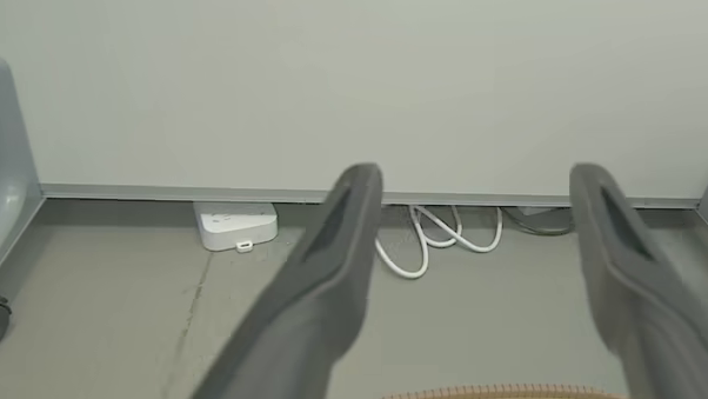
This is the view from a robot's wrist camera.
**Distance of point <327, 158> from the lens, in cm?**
75.0

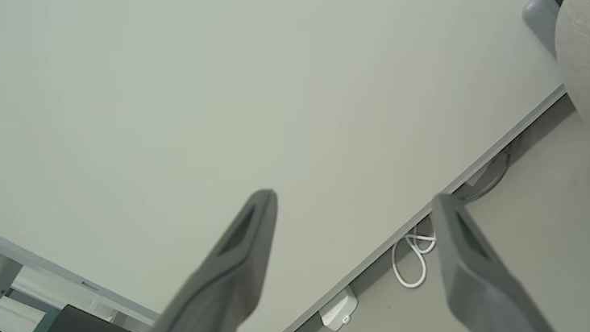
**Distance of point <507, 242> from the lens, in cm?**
64.3

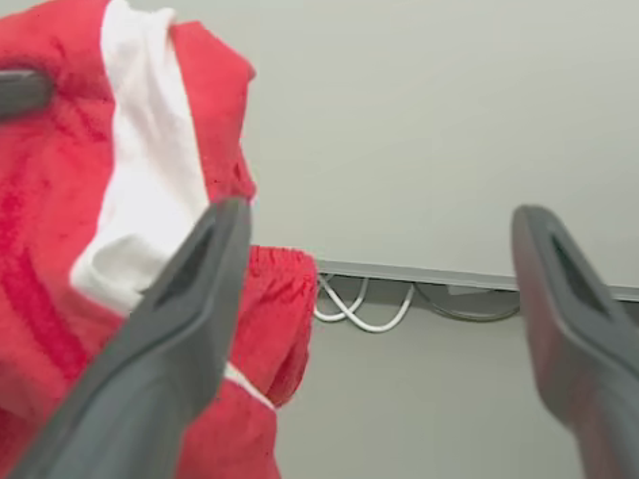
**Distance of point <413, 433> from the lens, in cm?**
70.4

